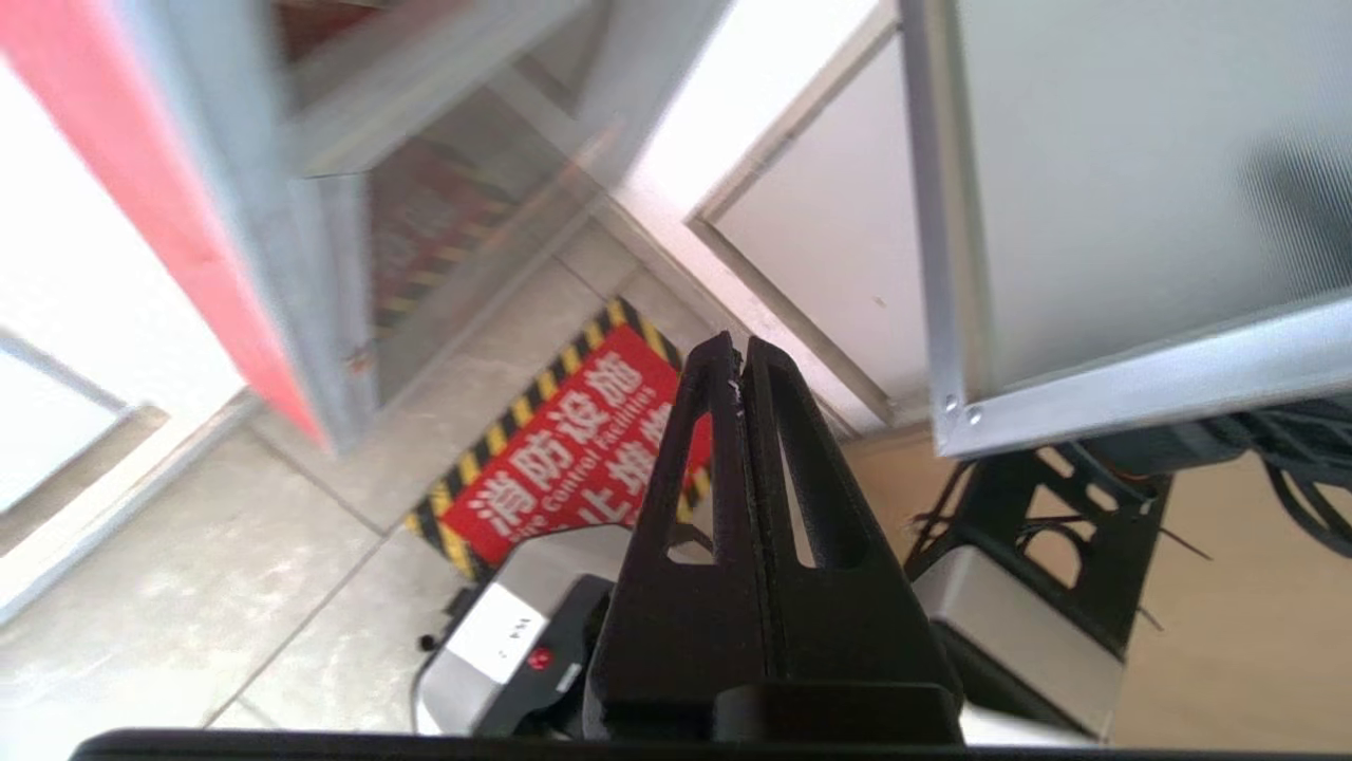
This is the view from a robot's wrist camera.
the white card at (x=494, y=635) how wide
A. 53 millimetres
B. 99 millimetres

B. 99 millimetres

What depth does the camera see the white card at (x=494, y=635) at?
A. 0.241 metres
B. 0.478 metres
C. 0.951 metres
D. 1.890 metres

C. 0.951 metres

